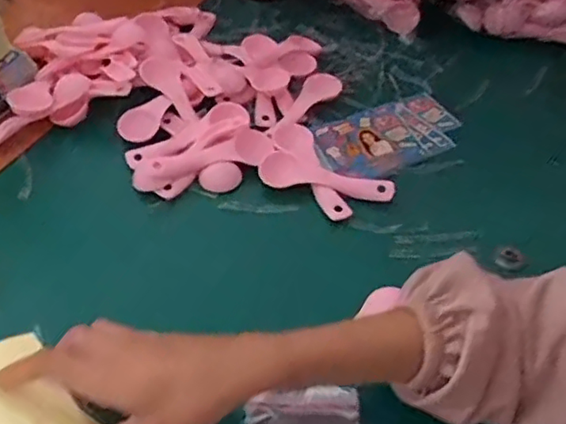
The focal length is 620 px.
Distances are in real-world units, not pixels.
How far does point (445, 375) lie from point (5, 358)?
0.860 ft

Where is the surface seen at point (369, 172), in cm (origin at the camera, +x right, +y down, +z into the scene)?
(7.4, -3.4, 53.4)

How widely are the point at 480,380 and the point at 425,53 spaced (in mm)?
425

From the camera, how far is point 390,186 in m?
0.513

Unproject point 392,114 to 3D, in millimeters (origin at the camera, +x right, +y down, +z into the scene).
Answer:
(102, -92, 588)

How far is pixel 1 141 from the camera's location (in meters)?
0.543

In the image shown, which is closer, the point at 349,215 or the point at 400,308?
the point at 400,308

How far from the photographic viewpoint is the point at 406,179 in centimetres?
53.9

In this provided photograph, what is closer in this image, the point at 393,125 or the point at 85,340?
the point at 85,340

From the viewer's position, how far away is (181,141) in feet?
1.811

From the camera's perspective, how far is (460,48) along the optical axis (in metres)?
0.666

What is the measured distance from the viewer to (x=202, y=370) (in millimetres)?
331

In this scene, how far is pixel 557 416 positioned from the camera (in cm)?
34.2

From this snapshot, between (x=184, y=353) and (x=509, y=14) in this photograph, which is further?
(x=509, y=14)

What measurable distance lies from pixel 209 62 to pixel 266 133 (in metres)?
0.109

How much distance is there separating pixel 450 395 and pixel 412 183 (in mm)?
234

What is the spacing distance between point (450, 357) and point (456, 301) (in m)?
0.030

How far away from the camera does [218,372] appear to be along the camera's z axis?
332 mm

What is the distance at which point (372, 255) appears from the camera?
1.602ft

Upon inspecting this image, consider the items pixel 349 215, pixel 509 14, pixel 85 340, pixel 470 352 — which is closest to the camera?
pixel 470 352

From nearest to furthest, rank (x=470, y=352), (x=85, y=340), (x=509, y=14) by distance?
(x=470, y=352) < (x=85, y=340) < (x=509, y=14)

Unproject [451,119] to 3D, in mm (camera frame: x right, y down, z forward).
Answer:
(159, -88, 591)

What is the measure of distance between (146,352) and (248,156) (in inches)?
9.25
